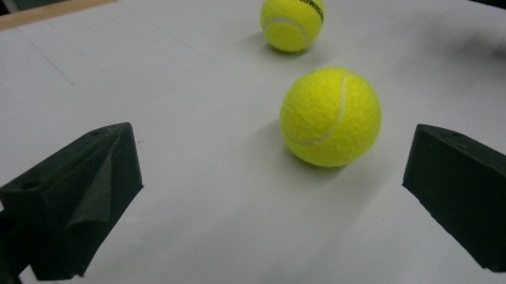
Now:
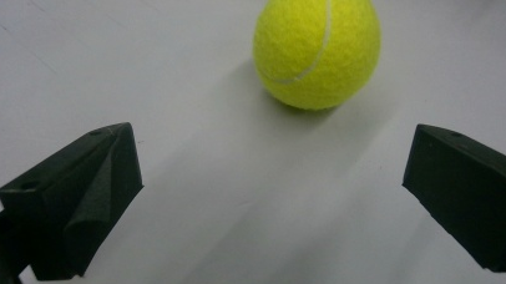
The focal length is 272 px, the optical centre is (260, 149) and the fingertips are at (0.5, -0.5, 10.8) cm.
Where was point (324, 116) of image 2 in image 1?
[335, 173]
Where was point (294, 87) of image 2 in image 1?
[314, 148]
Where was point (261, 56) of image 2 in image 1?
[288, 122]
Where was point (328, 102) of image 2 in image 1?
[339, 162]
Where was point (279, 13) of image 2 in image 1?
[305, 93]
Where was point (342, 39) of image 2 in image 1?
[352, 115]
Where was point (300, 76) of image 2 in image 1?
[320, 140]
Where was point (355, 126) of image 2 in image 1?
[360, 182]
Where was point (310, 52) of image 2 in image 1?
[328, 123]
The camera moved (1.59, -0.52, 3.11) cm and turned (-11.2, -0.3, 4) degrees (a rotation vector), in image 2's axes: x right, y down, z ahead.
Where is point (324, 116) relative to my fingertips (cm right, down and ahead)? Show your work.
Same point in image 1: (335, 173)
Lens distortion: small, but the shift is too small to rely on once the turn is undone
Depth ≈ 16.6 cm
Right of the camera = (x - centre x) × depth / focal length = (324 - 260) × 16.6 / 272 = 3.9 cm
Down from the camera = (y - centre y) × depth / focal length = (116 - 149) × 16.6 / 272 = -2.0 cm
From the fingertips = (right, down, depth) - fingertips = (3.9, -2.0, 16.6) - (0.5, -0.5, 10.8) = (3.4, -1.5, 5.8) cm
If I closed now, would that point be between the fingertips? no
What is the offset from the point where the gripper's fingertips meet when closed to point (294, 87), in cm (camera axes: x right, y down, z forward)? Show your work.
Same point in image 1: (314, 148)
Lens distortion: small
Without the rotation = (314, 148) rotated by (11.2, 0.3, -4) degrees = (315, 90)
Parallax in x = 315 - 294 = 21 px
Pixels from centre = 315 - 260 = 55 px
Depth = (focal length × move right - pixels from centre × move ahead) / parallax = (272 × 1.59 - 55 × 3.11) / 21 = (432.48 - 171.05) / 21 = 261.43 / 21 = 12.4 cm
Right of the camera = (x - centre x) × depth / focal length = (294 - 260) × 12.4 / 272 = 1.6 cm
Down from the camera = (y - centre y) × depth / focal length = (87 - 149) × 12.4 / 272 = -2.8 cm
From the fingertips = (right, down, depth) - fingertips = (1.6, -2.8, 12.4) - (0.5, -0.5, 10.8) = (1.1, -2.3, 1.6) cm
If I closed now, would that point be between the fingertips? no
